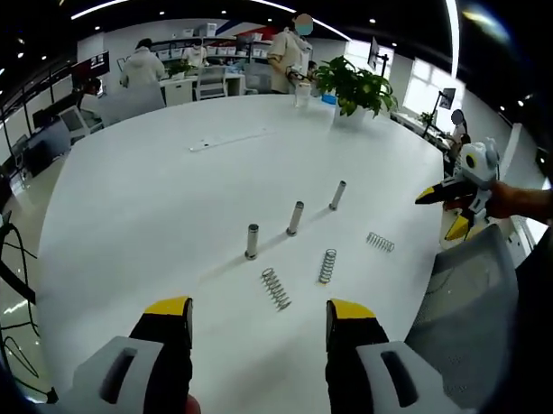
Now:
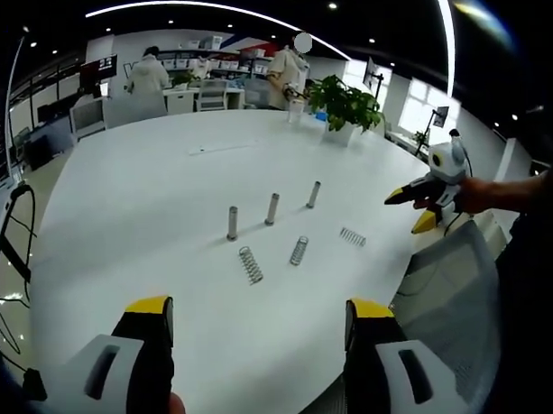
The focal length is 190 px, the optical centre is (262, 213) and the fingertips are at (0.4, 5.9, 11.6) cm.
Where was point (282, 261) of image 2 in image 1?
[310, 280]
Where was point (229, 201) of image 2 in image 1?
[243, 207]
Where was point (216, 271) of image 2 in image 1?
[238, 299]
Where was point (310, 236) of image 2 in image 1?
[338, 247]
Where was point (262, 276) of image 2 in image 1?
[289, 301]
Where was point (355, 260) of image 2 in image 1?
[385, 268]
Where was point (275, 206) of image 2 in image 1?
[299, 216]
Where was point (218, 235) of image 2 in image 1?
[235, 253]
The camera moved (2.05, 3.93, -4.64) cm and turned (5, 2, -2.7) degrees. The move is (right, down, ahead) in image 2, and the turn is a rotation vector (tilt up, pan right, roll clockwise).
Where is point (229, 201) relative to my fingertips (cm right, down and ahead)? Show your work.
In image 1: (243, 207)
Lens distortion: small
Corrected for the turn = (243, 207) rotated by (-5, -2, 2.7) degrees = (236, 223)
Shift in y = 223 - 201 = 22 px
Pixels from centre = 223 - 213 = 10 px
Depth = (focal length × move down - pixels from centre × move ahead) / shift = (190 × 3.93 - 10 × (-4.64)) / 22 = (746.7 - (-46.4)) / 22 = 793.1 / 22 = 36.1 cm
Right of the camera ≈ -6.4 cm
Down from the camera ≈ -2.4 cm
From the fingertips = (right, down, depth) - fingertips = (-6.4, -2.4, 36.1) - (0.4, 5.9, 11.6) = (-6.8, -8.3, 24.5) cm
Would the fingertips close on that exact spot? no
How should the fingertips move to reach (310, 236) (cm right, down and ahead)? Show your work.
In image 1: (338, 247)
Lens distortion: small
Corrected for the turn = (338, 247) rotated by (-5, -2, 2.7) degrees = (330, 267)
Shift in y = 267 - 236 = 31 px
Pixels from centre = 267 - 213 = 54 px
Depth = (focal length × move down - pixels from centre × move ahead) / shift = (190 × 3.93 - 54 × (-4.64)) / 31 = (746.7 - (-250.56)) / 31 = 997.26 / 31 = 32.2 cm
Right of the camera ≈ 8.3 cm
Down from the camera ≈ 4.0 cm
From the fingertips = (right, down, depth) - fingertips = (8.3, 4.0, 32.2) - (0.4, 5.9, 11.6) = (7.9, -1.9, 20.6) cm
Would the fingertips close on that exact spot? no
